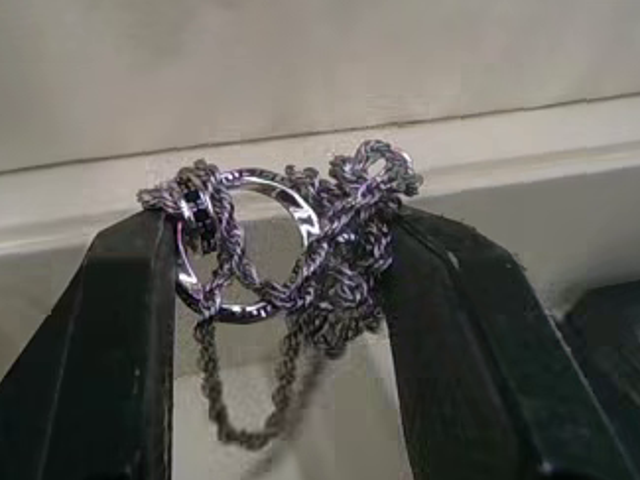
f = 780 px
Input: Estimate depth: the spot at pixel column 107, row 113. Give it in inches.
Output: I'd estimate 5.8 in.
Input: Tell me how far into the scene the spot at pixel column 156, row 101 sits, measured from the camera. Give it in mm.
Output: It's 151 mm away.
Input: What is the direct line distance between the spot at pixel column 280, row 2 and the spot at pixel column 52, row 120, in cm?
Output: Best guess: 5.0 cm.
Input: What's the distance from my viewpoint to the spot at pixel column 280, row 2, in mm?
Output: It's roughly 149 mm from the lens.
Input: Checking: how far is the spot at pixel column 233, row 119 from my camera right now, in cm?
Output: 16.0 cm from the camera.
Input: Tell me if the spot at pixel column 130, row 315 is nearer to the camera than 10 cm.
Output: yes
